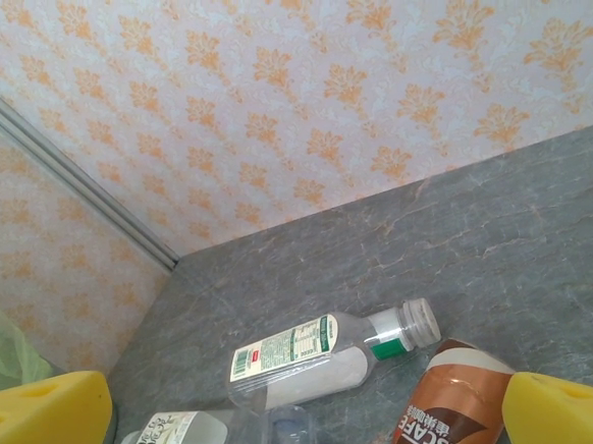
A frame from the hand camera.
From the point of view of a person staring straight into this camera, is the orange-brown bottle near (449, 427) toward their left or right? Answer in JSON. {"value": "left"}
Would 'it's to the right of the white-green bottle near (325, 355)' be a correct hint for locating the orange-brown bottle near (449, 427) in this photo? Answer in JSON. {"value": "yes"}
